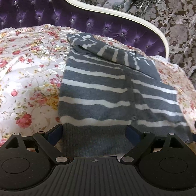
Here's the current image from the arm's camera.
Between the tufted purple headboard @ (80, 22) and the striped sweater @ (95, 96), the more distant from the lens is the tufted purple headboard.
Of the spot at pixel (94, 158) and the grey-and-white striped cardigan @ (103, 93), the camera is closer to the spot at pixel (94, 158).
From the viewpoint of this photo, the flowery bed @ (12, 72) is 160mm away.
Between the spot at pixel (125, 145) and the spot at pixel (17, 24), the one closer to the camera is the spot at pixel (125, 145).
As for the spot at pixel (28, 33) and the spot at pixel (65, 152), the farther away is the spot at pixel (28, 33).
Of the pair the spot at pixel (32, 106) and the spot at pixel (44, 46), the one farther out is the spot at pixel (44, 46).
